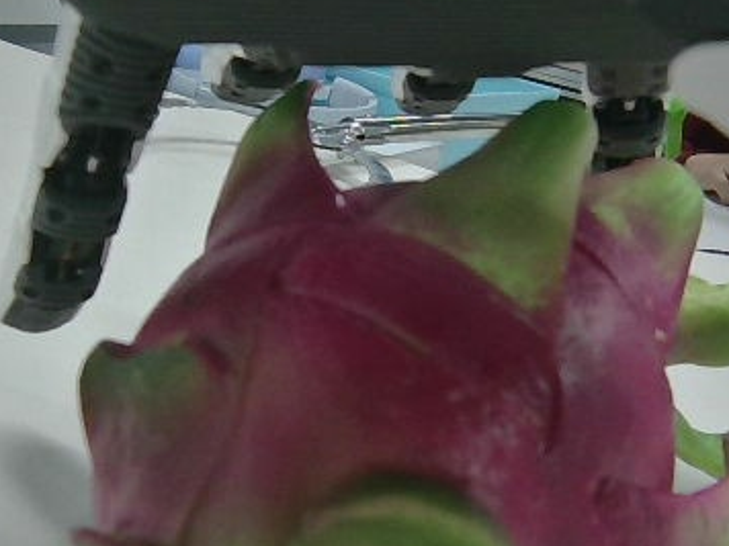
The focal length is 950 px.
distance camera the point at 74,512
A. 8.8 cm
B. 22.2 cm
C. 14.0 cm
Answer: B
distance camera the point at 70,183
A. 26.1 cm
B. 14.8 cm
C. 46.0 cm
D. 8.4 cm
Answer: B
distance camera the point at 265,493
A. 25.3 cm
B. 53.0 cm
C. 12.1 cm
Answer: C
